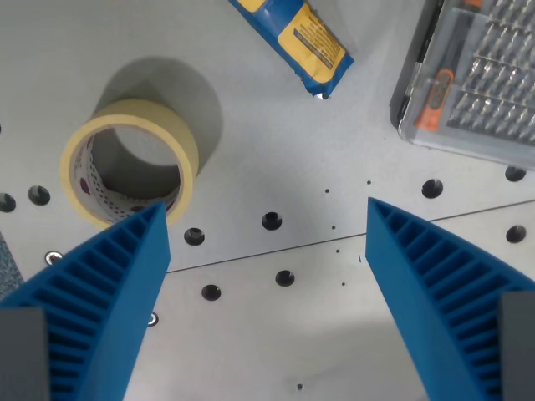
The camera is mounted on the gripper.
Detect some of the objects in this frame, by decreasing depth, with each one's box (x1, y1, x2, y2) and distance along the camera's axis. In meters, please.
- beige masking tape roll: [60, 99, 199, 227]; 0.386 m
- screwdriver bit set case: [390, 0, 535, 170]; 0.378 m
- blue yellow snack bar: [229, 0, 354, 99]; 0.351 m

